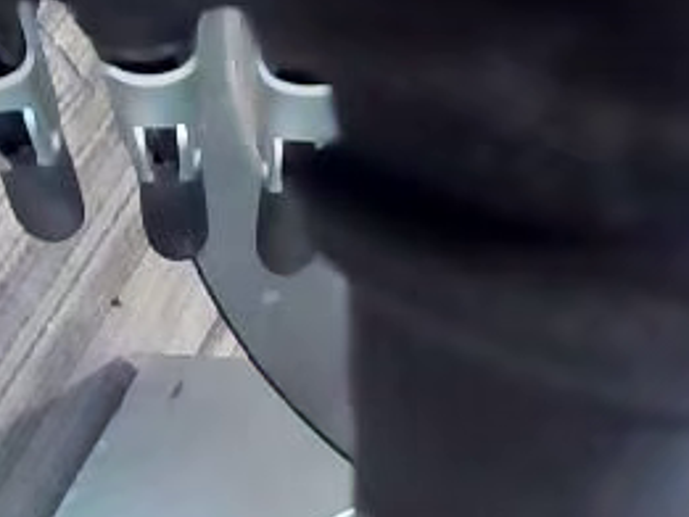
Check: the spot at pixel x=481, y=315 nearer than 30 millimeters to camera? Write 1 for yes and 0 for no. 0
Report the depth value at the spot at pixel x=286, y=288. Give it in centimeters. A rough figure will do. ~34 centimeters
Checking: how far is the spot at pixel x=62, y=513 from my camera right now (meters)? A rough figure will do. ~0.55 meters
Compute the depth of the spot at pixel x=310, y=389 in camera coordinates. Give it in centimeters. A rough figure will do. ~35 centimeters
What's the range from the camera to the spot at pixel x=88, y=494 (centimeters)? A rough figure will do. ~55 centimeters
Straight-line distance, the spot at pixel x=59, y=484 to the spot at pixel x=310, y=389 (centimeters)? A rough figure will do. ~30 centimeters
